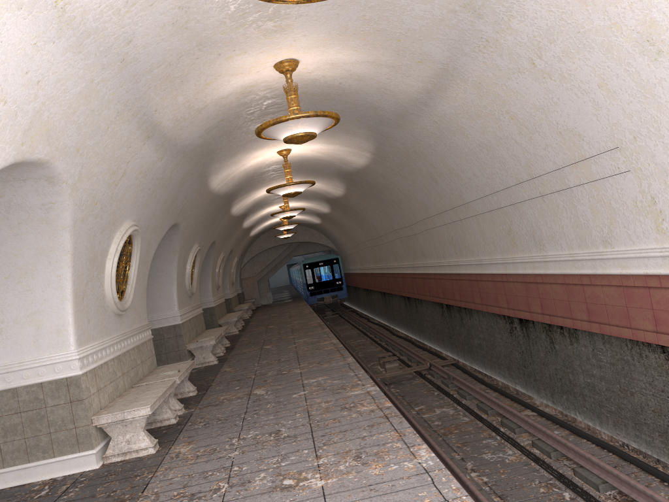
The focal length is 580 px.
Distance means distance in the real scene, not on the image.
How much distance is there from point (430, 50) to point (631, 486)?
4648 mm

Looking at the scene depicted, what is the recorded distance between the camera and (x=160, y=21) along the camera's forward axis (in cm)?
460

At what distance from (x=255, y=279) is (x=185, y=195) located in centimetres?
2241

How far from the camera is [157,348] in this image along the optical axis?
1188 centimetres

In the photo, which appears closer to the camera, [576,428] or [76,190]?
[76,190]

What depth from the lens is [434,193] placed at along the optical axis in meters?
10.7

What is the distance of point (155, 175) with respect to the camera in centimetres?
770

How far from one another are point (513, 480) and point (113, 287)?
522 cm

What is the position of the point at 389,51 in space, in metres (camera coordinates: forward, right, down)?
(6.43, 0.61, -2.21)

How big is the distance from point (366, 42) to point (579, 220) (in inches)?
120

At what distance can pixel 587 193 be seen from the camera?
6061 mm

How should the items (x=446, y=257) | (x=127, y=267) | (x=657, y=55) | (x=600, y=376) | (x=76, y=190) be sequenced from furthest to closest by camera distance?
1. (x=446, y=257)
2. (x=127, y=267)
3. (x=600, y=376)
4. (x=76, y=190)
5. (x=657, y=55)

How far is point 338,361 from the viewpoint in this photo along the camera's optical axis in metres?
9.56

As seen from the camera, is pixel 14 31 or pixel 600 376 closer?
pixel 14 31

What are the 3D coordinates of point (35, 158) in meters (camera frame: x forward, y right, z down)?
(4.50, -2.32, -0.72)

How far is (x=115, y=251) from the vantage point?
7.14m

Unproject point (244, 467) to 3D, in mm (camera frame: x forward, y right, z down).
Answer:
(5086, -794, 1901)

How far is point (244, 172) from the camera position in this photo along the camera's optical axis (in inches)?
485

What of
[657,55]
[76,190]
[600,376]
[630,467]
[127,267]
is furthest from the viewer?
[127,267]

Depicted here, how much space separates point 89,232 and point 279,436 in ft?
9.70

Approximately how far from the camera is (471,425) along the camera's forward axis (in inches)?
341

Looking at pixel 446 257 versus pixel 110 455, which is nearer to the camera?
pixel 110 455

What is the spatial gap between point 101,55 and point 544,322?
627cm
